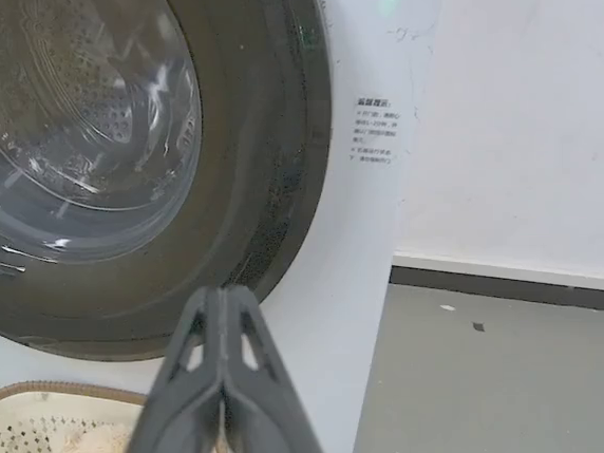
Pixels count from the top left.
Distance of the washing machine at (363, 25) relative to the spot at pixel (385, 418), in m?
I get 0.583 meters.
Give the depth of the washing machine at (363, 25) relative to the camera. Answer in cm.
The depth is 35.9 centimeters.
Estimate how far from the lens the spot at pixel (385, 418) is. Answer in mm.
I'd estimate 766 millimeters.
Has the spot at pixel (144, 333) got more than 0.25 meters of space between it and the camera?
Yes
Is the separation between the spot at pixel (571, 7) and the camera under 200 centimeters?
Yes
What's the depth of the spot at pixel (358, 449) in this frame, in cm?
Approximately 71.1 centimeters.
